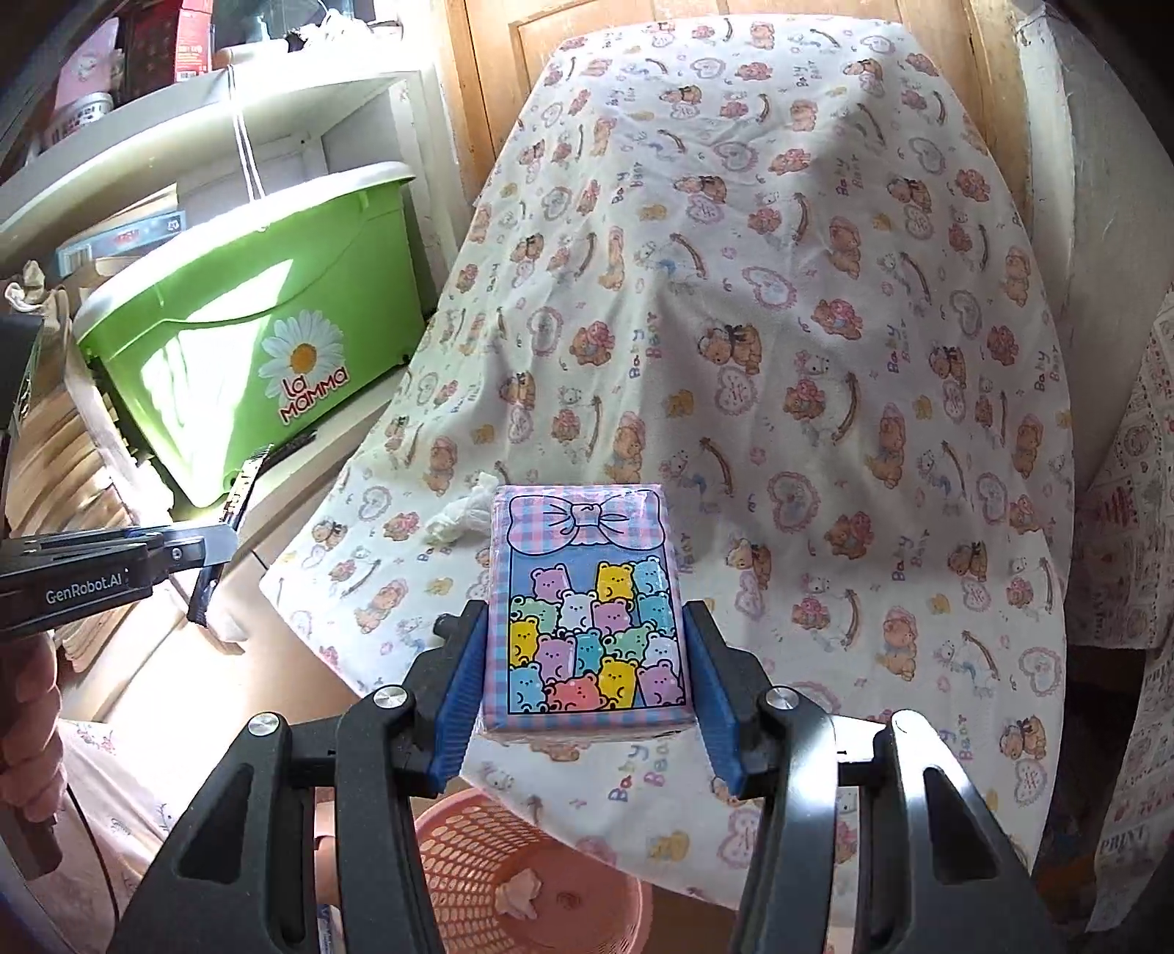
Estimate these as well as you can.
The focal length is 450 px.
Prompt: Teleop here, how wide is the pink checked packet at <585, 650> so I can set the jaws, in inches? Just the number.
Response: 1.9

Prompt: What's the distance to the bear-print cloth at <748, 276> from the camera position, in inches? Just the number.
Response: 9.1

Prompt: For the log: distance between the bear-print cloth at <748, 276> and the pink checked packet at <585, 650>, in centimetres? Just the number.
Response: 23.0

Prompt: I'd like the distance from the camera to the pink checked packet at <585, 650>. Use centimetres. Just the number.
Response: 10.4

